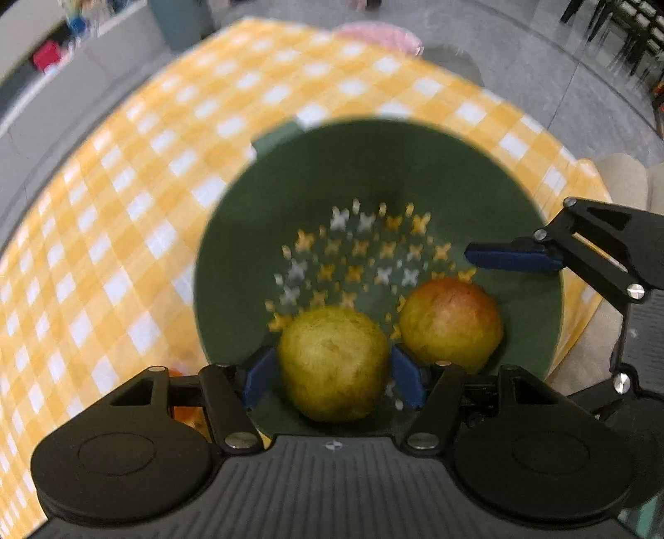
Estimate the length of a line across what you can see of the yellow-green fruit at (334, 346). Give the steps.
Real size ≈ 5.5 cm
Endpoints: (334, 305), (334, 423)
Apparent size = 423 − 305 = 118 px
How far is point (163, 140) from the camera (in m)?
0.28
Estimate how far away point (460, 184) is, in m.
0.19
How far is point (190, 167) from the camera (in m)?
0.27
